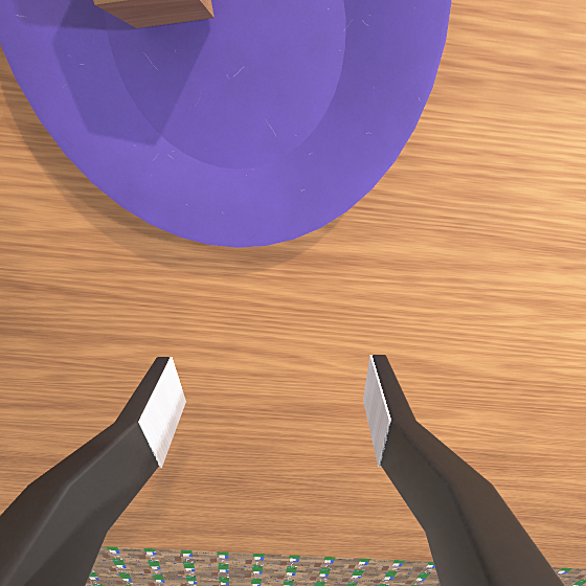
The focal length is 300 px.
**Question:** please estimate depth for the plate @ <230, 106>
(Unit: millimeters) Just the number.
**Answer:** 173

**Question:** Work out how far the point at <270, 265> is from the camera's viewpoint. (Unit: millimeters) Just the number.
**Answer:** 227

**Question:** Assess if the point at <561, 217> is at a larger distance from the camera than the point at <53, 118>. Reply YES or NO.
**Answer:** YES

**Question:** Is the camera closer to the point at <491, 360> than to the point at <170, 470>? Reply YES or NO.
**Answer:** YES

